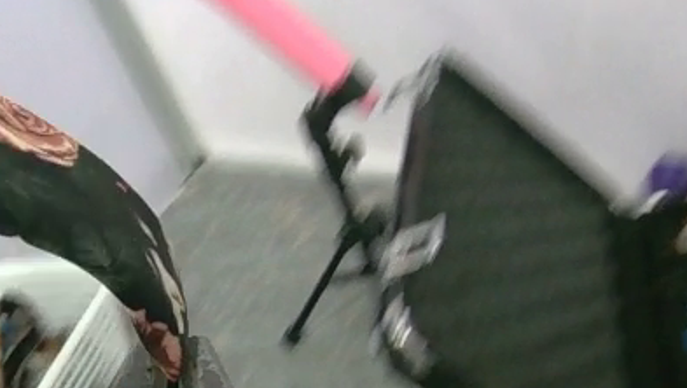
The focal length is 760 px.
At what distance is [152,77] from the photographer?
1021 millimetres

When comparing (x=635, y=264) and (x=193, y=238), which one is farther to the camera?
(x=193, y=238)

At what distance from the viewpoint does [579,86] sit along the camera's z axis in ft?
2.405

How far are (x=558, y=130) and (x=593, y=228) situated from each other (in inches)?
6.40

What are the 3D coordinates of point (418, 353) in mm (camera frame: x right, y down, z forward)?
(36, 80, 387)

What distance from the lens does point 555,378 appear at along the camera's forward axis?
47.4cm

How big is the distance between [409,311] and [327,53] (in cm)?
26.1

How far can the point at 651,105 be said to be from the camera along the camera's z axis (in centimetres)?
70.9

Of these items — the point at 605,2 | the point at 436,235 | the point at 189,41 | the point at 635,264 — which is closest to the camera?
the point at 436,235

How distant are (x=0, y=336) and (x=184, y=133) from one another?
1.404 feet

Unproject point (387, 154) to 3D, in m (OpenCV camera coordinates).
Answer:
(0.044, -0.043, 0.891)

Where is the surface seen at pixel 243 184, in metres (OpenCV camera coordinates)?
(-0.130, -0.012, 0.975)

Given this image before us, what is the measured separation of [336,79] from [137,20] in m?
0.485

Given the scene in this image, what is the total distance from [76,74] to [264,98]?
246 millimetres

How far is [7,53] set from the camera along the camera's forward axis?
86.7 cm

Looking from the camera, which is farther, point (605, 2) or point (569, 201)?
point (605, 2)

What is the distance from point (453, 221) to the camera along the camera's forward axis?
1.624ft

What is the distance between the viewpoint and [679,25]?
0.656 meters

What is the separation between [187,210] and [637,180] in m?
0.509

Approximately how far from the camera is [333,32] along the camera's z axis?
2.735 feet

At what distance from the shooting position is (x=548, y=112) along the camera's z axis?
30.21 inches

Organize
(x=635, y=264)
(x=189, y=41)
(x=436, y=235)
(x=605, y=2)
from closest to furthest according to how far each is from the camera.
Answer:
(x=436, y=235) < (x=635, y=264) < (x=605, y=2) < (x=189, y=41)

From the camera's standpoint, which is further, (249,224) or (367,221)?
(249,224)
